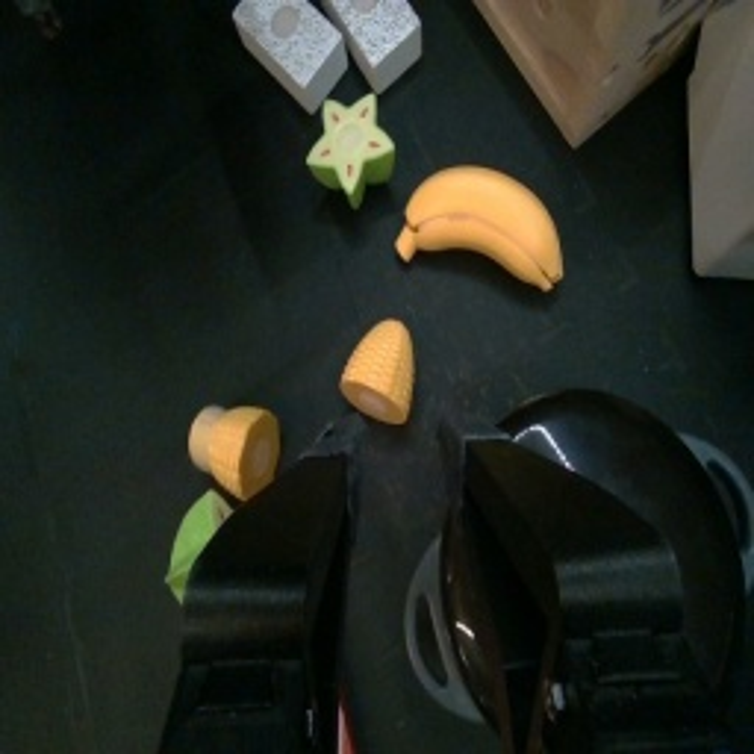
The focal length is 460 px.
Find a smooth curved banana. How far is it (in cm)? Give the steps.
Position in the image: (472, 207)
Edges: (406, 206), (556, 238)
Apparent span = √((556 − 406)² + (238 − 206)²) = 153 px
Physical span ≈ 8.3 cm
Distance from the camera = focal length × physical span ÷ apparent span = 460 × 8.3 ÷ 153 = 25.0 cm
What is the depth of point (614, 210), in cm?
26.7
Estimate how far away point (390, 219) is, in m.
0.288
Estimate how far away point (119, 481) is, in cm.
28.6
